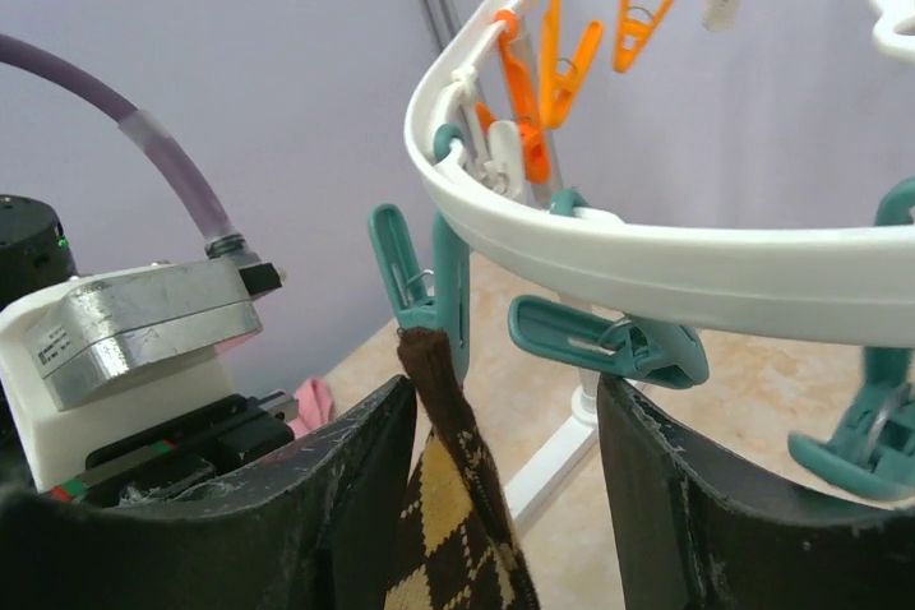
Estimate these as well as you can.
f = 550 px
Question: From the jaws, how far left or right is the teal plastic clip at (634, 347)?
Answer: 0.031 m to the right

